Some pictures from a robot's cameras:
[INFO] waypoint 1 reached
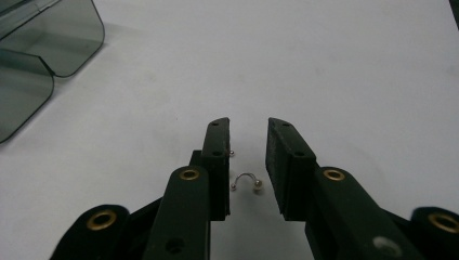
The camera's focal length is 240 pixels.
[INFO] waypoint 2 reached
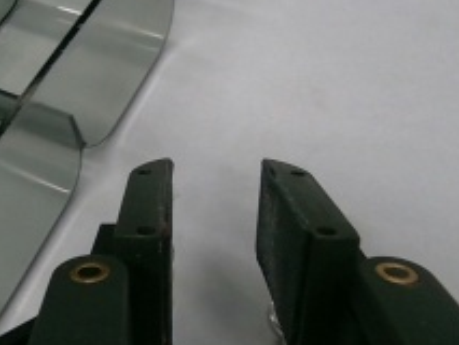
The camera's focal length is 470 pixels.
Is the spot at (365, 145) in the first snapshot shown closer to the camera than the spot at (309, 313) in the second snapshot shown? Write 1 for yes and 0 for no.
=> 0
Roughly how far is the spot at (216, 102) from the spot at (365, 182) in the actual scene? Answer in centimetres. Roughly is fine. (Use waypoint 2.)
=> 5
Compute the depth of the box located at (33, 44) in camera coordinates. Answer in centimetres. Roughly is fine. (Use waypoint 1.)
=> 19
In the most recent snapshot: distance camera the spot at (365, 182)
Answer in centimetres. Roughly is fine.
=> 14
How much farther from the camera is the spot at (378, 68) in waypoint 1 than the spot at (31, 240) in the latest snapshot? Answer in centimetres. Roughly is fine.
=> 5
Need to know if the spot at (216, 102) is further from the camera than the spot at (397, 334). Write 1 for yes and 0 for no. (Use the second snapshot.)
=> 1
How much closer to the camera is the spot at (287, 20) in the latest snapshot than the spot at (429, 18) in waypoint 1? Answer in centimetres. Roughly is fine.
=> 4
